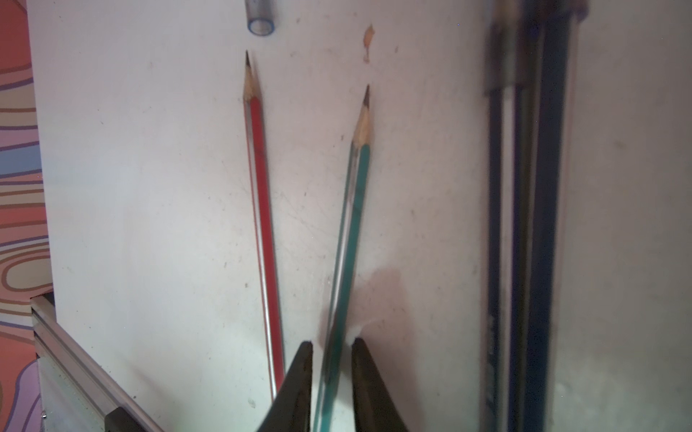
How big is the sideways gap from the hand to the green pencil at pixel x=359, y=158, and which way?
right: 0.8 cm
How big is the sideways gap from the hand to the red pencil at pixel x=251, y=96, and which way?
left: 3.7 cm
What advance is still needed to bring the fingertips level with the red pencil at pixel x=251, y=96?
about 5.3 cm
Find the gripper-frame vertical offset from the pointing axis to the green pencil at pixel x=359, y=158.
up: 6.6 cm
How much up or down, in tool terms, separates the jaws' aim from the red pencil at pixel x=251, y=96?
up: 8.4 cm
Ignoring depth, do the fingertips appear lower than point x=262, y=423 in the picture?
no
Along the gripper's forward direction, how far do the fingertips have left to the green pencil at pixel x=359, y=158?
about 2.3 cm
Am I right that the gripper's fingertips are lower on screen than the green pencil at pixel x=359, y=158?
yes
